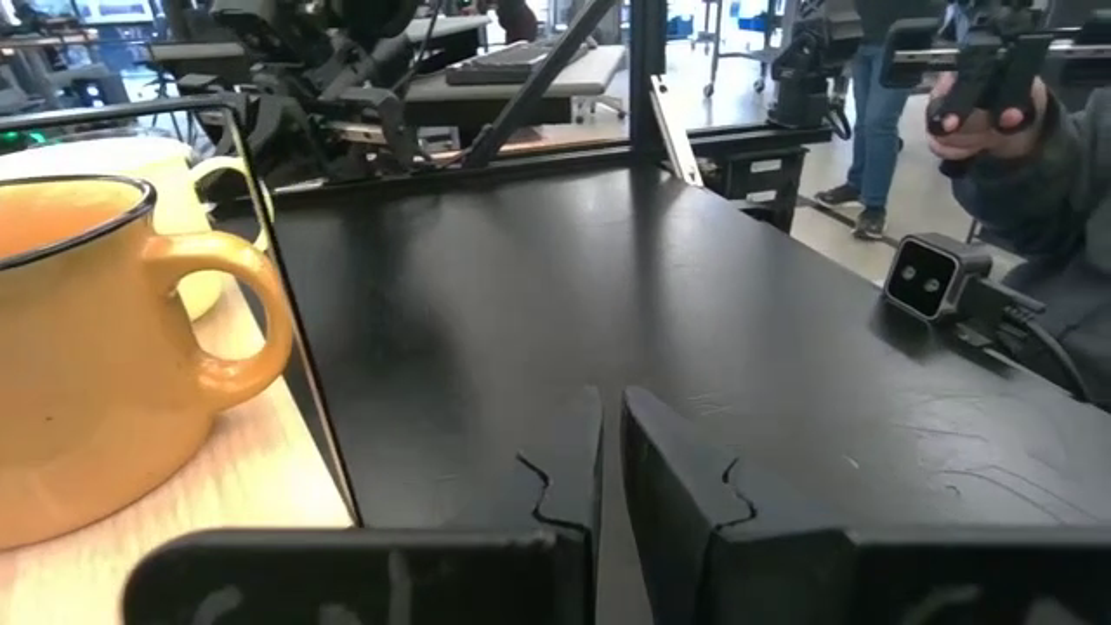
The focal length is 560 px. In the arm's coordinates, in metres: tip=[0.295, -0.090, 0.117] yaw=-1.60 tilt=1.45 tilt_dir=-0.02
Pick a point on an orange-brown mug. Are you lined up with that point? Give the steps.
Orange-brown mug: pixel (87, 348)
Where the gripper would land if it went straight down: below the picture
Error right in the picture: about -0.159 m
Error up in the picture: about 0.060 m
Picture right, in the arm's axes = (cos(yaw), sin(yaw)) = (cos(-1.60), sin(-1.60)) = (-0.029, -1.000)
Picture up, in the arm's axes = (-sin(yaw), cos(yaw)) = (1.000, -0.029)
Move = error right * picture right + error up * picture up = -0.159 * (-0.029, -1.000) + 0.060 * (1.000, -0.029) = (0.065, 0.157) m
New position = tip + move = (0.295, -0.090) + (0.065, 0.157) = (0.360, 0.067) m
Distance to move = sqrt(0.065^2 + 0.157^2) = 0.170 m
Lined up (within 0.02 m)? 0.170 >= 0.02, so no
